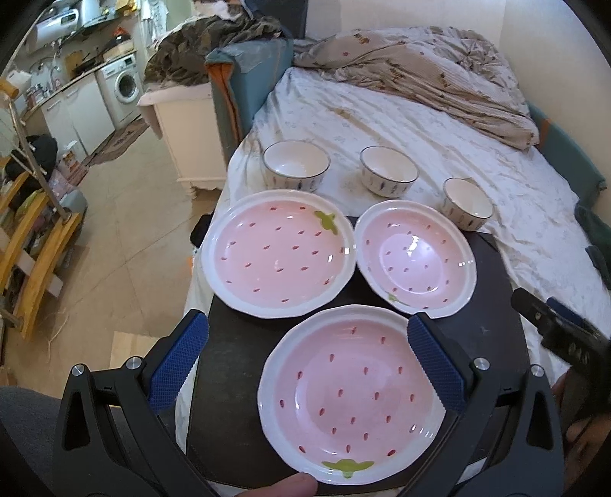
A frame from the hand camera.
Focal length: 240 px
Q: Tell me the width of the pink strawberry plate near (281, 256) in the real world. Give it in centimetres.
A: About 19.2 centimeters.
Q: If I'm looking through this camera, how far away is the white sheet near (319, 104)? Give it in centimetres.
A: About 63.0 centimeters.
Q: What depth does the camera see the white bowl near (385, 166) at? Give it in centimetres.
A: About 44.0 centimeters.
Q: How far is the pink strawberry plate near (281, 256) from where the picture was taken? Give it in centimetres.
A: About 31.0 centimeters.
